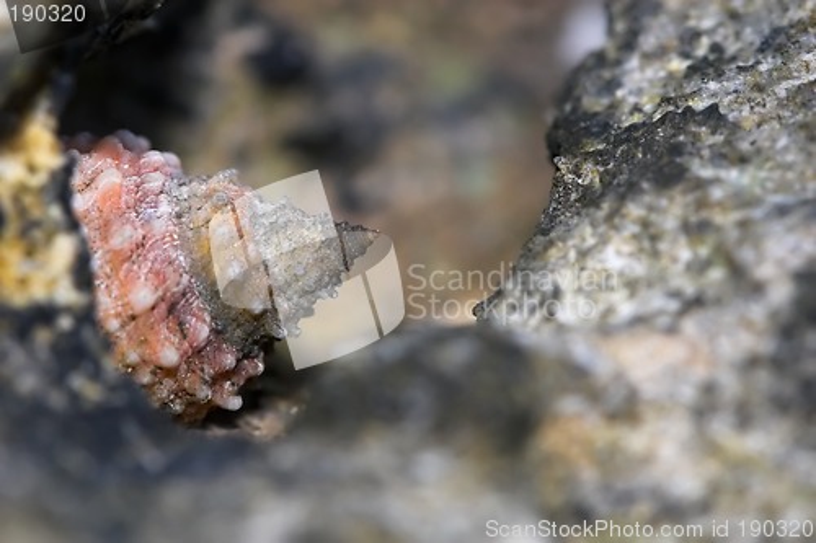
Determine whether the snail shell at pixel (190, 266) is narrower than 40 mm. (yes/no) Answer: Yes.
